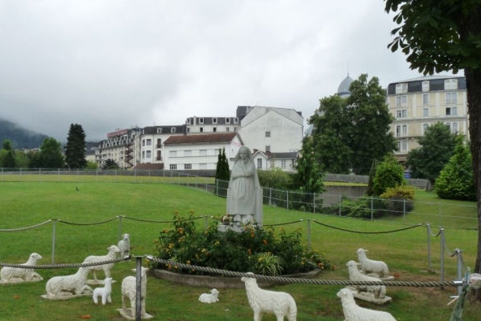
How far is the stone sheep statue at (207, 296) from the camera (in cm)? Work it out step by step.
Edge pixels: (198, 301), (219, 291)
True span: about 40.9 cm
Span in the image = sqrt((219 - 198)^2 + (301 - 291)^2) = 23 px
Focal length: about 480 px
Depth = focal length * true span / span in the image = 480 * 40.9 / 23 = 853.6 cm
